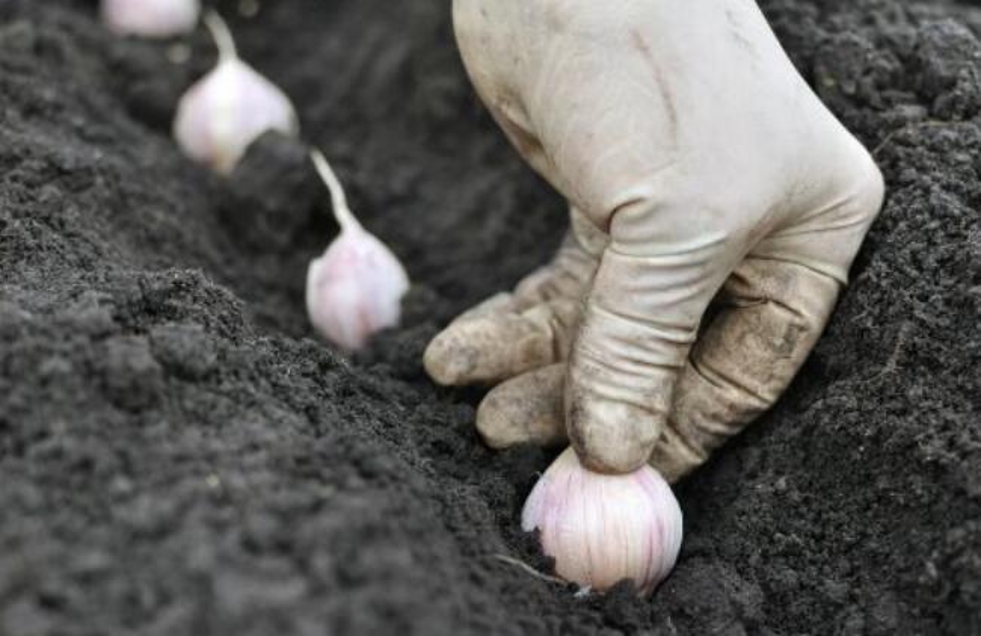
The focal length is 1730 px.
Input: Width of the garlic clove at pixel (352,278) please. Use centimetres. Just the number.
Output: 2.4
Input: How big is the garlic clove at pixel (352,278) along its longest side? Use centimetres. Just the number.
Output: 4.7
